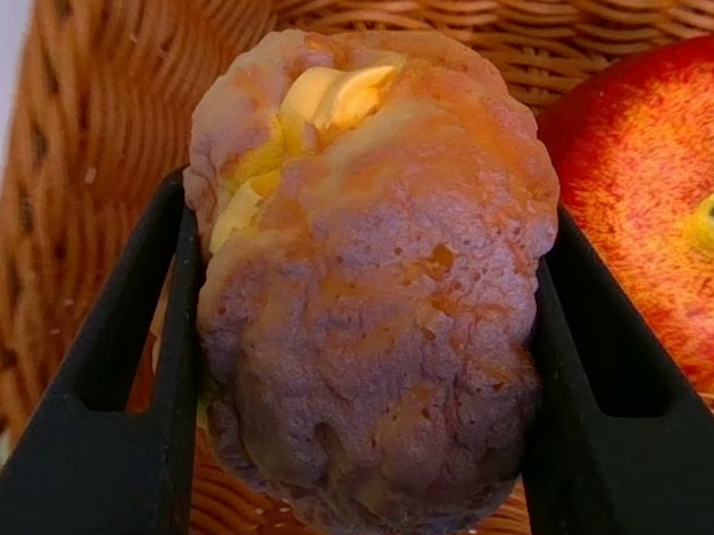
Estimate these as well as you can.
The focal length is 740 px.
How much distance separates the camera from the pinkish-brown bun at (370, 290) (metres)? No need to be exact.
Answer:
roughly 0.10 m
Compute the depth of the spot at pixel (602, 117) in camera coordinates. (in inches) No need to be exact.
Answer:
roughly 6 in
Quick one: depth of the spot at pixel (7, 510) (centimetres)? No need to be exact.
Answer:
roughly 7 cm
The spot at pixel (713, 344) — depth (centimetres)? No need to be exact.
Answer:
roughly 15 cm
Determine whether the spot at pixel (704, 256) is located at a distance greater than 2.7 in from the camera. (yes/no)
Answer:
yes
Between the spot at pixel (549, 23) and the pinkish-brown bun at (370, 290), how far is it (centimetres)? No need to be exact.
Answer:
roughly 15 cm
